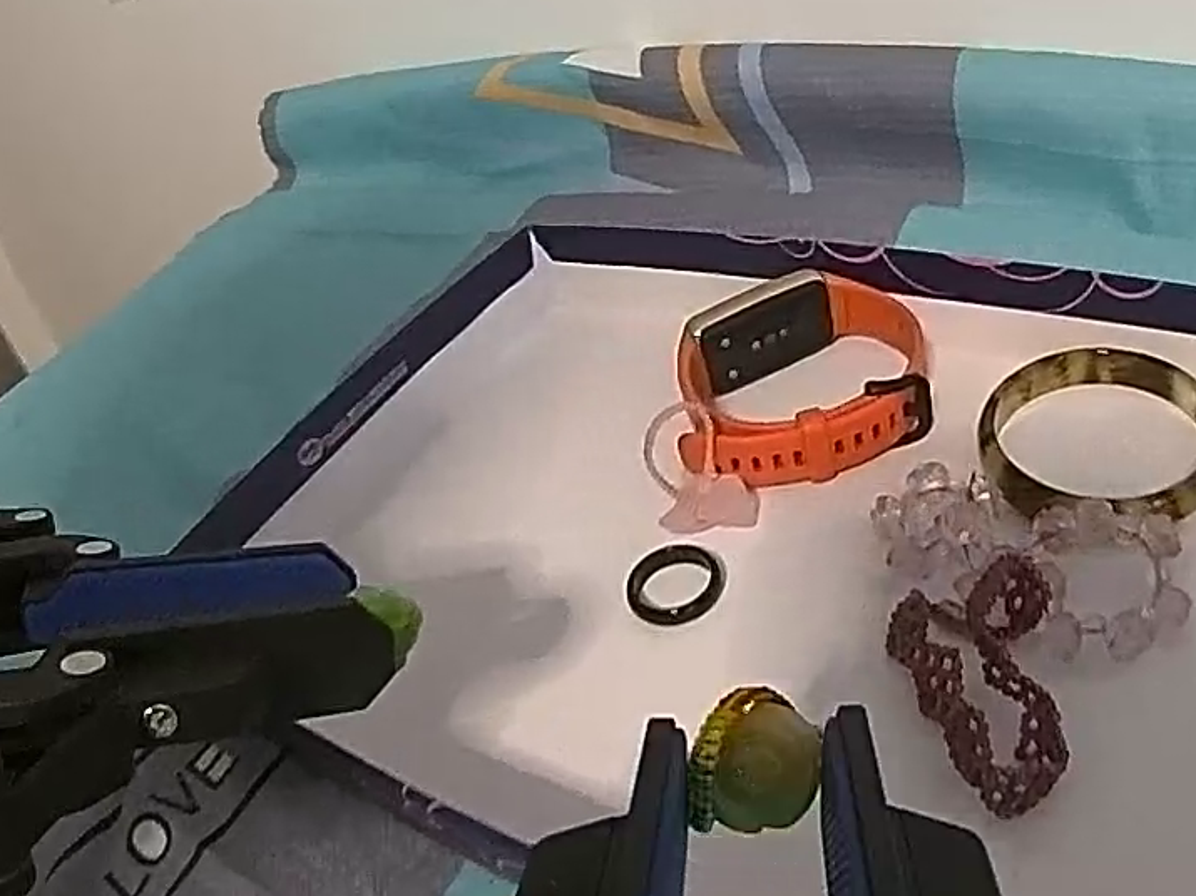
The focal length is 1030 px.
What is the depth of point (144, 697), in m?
0.122
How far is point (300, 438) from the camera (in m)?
0.270
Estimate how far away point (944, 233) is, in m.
0.343
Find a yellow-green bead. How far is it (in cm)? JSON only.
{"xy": [760, 763], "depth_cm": 12.0}
